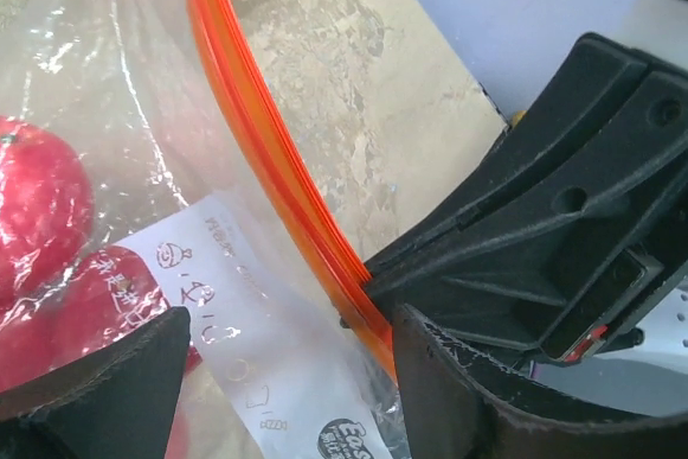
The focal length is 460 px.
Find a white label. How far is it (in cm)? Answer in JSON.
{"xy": [270, 351], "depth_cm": 18.8}
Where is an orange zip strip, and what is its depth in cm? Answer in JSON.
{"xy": [250, 109], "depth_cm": 14.5}
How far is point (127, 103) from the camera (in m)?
0.322
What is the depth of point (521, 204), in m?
0.146
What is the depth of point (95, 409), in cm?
8.3
